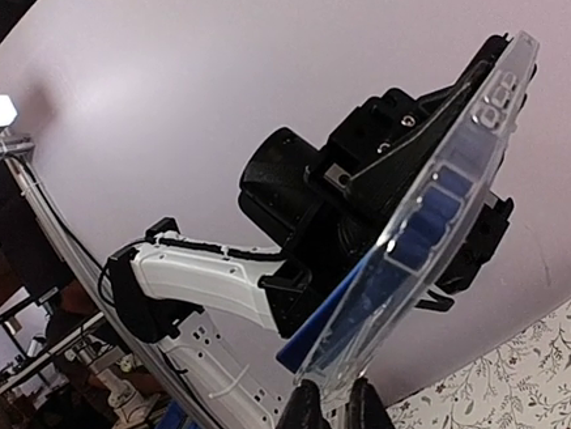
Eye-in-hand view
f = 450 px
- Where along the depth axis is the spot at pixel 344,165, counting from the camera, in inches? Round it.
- 9 inches
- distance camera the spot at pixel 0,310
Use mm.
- 4027 millimeters
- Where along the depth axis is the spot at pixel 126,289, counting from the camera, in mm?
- 455 millimeters
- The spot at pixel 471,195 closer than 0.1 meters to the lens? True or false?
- True
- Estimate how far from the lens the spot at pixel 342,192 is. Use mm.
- 224 millimeters
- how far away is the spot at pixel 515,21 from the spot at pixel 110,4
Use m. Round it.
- 0.65 meters
